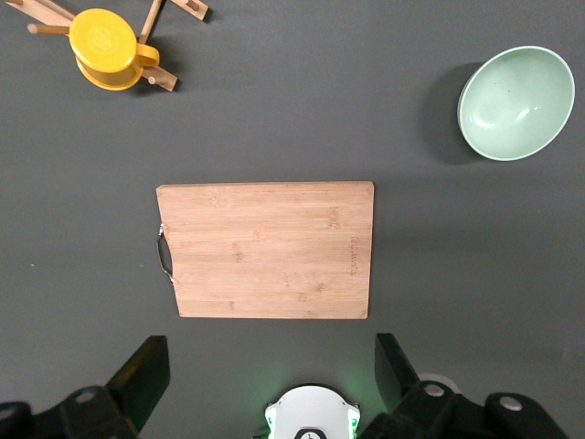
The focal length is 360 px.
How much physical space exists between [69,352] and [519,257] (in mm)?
831

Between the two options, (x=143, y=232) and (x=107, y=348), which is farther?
(x=107, y=348)

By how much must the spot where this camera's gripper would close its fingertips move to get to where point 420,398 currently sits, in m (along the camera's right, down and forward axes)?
(0.047, -0.012, -0.062)

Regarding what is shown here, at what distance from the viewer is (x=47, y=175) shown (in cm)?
55.5

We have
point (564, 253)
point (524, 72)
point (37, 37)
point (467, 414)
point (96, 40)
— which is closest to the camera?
point (467, 414)

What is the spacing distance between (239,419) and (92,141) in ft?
1.945

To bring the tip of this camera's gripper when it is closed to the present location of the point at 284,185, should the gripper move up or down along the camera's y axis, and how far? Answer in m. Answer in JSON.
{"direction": "up", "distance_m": 0.119}

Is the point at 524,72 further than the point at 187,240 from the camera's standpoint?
No

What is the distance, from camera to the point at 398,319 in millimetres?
614

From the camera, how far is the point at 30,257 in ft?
2.008

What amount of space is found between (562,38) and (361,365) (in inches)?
22.93

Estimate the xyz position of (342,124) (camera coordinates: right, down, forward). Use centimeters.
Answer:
(6.7, -14.0, 50.3)

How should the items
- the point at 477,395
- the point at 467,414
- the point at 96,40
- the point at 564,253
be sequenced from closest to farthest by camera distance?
the point at 467,414
the point at 96,40
the point at 564,253
the point at 477,395

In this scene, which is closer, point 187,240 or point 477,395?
point 187,240

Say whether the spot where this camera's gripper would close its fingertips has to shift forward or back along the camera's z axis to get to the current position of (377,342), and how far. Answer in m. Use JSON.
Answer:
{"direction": "back", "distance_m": 0.020}

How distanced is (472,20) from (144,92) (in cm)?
45.0

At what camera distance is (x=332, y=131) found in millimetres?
507

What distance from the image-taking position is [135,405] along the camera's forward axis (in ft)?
0.394

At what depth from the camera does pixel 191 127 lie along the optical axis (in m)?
0.516

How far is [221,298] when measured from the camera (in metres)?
0.606

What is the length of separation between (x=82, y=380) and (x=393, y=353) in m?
0.791

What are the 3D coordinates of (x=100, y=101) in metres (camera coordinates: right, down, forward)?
(-0.283, -0.177, 0.510)

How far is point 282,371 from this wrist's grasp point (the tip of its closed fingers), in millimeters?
553

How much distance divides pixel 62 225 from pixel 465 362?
74.3 centimetres

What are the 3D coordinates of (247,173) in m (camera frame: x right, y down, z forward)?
(-0.073, -0.076, 0.536)

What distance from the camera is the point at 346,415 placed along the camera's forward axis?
2.207 ft

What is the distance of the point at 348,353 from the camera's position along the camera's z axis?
647 mm
